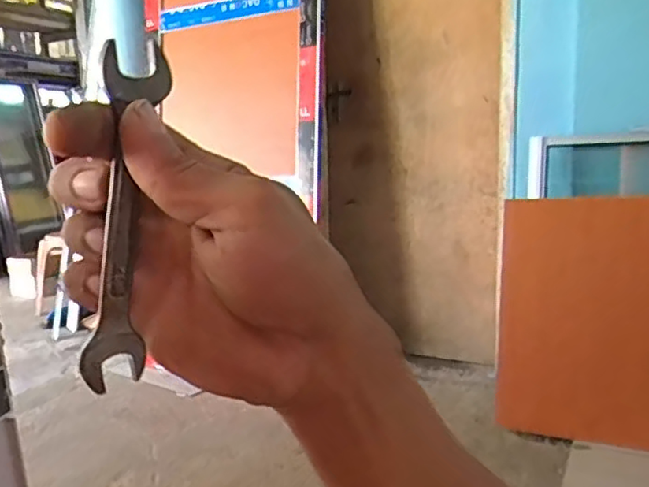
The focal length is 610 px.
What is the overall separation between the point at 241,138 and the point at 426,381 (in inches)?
44.96

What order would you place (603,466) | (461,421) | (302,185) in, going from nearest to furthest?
1. (603,466)
2. (461,421)
3. (302,185)

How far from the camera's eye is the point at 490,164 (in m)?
2.10

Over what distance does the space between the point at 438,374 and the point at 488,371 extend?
18.9 centimetres

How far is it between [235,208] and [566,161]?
1.98 metres

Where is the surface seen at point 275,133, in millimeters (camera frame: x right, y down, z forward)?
(-178, -397, 2194)

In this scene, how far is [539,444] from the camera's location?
66.69 inches

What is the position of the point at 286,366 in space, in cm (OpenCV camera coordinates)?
(-1.5, 4.8, 23.6)

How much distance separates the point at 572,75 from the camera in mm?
1797

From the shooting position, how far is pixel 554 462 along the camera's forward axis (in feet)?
5.28

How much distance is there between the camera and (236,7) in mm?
2189

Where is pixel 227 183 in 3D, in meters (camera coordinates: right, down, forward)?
(-0.035, -0.022, 0.221)

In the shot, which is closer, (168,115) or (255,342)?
(255,342)

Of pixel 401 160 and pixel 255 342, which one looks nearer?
pixel 255 342

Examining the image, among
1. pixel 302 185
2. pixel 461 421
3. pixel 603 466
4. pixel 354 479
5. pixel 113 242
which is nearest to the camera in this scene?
pixel 113 242

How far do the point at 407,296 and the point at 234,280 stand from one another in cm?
224.7

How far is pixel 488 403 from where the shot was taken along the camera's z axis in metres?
2.01

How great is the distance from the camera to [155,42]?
2.38 metres

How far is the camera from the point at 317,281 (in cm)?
22.5

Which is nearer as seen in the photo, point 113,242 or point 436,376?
point 113,242

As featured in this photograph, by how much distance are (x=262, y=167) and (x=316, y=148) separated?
0.839ft

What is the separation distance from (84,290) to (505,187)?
202.1 cm

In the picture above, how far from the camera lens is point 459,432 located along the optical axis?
1.94m
